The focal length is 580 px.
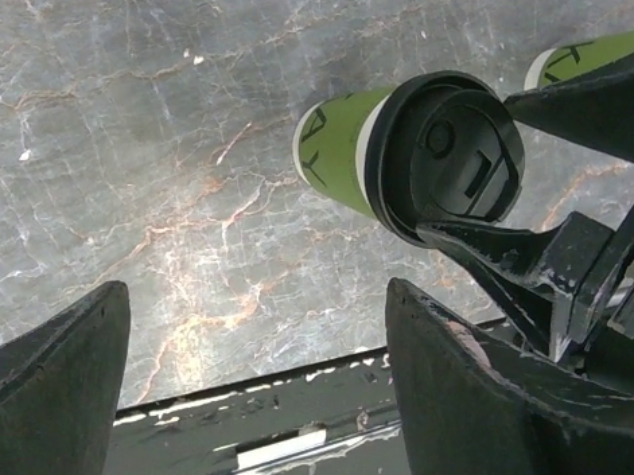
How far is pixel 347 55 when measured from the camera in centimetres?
37.9

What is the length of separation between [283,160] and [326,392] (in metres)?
0.174

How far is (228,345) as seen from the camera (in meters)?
0.382

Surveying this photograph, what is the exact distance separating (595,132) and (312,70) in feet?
0.573

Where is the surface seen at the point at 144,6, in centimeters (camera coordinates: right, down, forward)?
(-9.6, -12.8, 31.0)

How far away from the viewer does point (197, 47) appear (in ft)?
1.081

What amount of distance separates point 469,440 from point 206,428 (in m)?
0.325

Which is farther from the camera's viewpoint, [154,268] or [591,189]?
[591,189]

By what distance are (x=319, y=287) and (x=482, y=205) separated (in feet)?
0.482

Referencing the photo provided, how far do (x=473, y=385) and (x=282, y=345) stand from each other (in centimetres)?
32.0

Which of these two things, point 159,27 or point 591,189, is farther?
point 591,189

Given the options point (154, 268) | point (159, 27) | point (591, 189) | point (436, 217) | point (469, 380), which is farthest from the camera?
point (591, 189)

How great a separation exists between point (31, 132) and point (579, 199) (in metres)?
0.437

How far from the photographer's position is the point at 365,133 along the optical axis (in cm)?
27.5

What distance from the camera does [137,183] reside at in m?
0.330

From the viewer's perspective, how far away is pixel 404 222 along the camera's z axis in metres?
0.283

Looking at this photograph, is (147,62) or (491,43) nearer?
(147,62)

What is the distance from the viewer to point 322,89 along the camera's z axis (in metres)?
0.375

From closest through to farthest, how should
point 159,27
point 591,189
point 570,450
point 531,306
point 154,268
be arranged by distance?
1. point 570,450
2. point 531,306
3. point 159,27
4. point 154,268
5. point 591,189

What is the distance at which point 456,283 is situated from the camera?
47.0cm

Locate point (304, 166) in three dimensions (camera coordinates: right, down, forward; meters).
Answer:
(-0.008, -0.044, 0.359)

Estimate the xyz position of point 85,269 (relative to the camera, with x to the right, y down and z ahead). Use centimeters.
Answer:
(-13.4, 1.9, 32.6)

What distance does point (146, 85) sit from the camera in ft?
1.050
